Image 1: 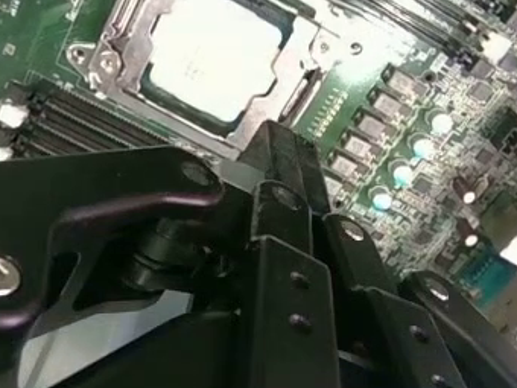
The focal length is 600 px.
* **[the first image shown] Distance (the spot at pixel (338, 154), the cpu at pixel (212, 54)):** 0.07m
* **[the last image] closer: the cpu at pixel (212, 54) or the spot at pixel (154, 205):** the spot at pixel (154, 205)
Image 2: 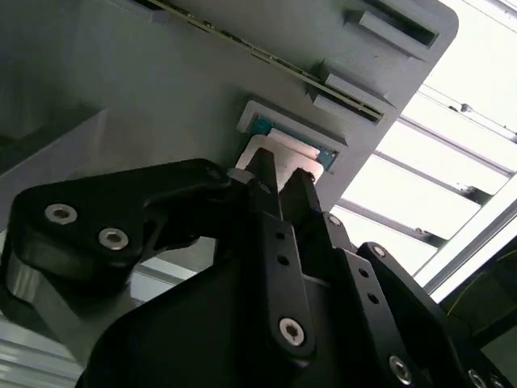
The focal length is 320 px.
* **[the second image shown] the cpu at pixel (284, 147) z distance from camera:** 0.16m
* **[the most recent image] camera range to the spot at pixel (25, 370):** 0.33m
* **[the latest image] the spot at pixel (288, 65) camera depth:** 0.15m
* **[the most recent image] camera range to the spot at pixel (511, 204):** 0.20m
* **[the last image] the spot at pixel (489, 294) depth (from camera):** 1.36m
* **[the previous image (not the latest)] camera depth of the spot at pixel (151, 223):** 0.10m
